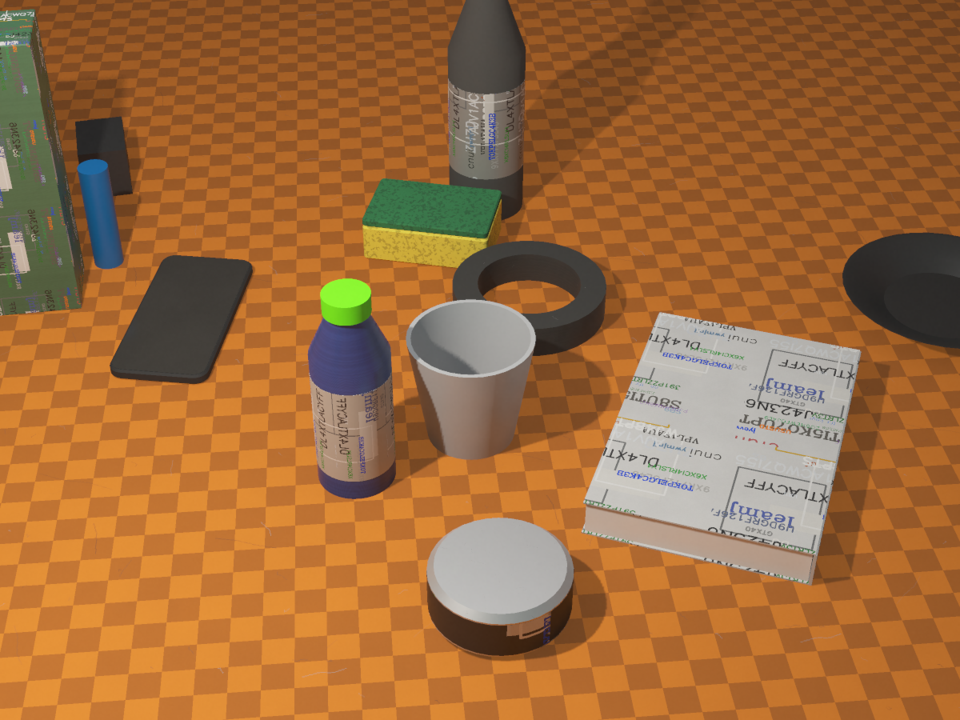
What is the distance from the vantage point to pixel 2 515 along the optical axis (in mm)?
958

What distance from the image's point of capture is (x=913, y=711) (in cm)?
83.6

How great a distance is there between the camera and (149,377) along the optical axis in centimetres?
106.1

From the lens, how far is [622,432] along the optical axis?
982 millimetres

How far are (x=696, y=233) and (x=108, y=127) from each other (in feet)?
1.615

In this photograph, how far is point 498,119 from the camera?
3.843 feet

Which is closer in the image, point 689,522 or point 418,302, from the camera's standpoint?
point 689,522

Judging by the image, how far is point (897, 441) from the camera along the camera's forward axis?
101.5cm

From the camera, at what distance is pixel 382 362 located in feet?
3.012

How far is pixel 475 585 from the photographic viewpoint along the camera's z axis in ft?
2.831

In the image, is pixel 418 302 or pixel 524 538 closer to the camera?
pixel 524 538

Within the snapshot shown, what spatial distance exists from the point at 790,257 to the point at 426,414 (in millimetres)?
359

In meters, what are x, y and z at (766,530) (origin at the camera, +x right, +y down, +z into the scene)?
(0.172, 0.102, 0.911)

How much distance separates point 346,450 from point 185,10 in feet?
2.472

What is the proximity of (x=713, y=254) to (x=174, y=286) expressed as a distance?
415 millimetres

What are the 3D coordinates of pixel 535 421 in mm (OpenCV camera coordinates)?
(38, 41, 1031)

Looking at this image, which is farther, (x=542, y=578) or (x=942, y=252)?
(x=942, y=252)
